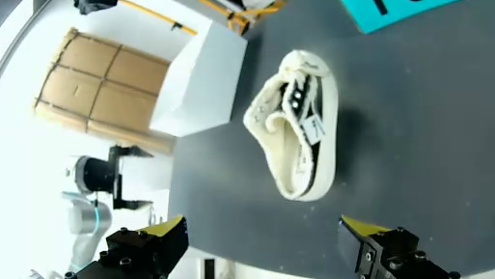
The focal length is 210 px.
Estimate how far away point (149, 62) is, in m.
1.461
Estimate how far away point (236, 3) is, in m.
2.085
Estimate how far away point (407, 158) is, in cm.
20.9
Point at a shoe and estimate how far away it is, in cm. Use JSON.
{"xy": [296, 127], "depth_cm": 24.7}
